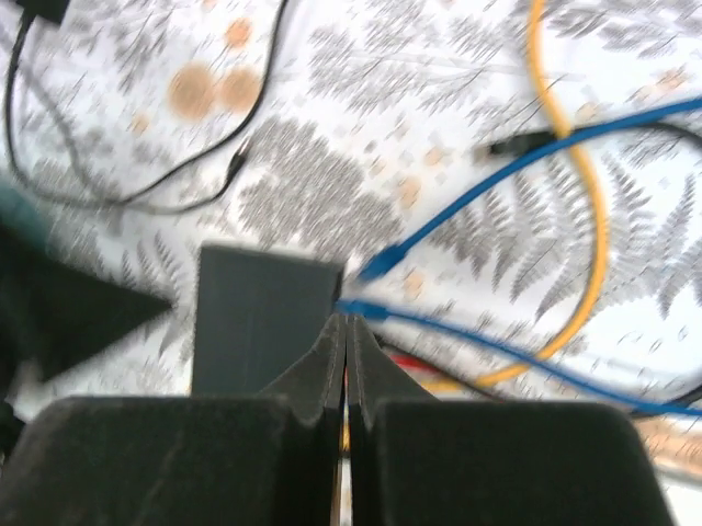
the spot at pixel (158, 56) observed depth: 32.1 centimetres
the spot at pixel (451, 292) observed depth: 27.3 centimetres
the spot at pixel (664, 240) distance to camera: 23.5 centimetres
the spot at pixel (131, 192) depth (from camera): 34.1 centimetres
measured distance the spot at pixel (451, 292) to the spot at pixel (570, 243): 7.5 centimetres
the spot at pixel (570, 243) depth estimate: 24.9 centimetres
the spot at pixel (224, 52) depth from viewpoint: 30.4 centimetres
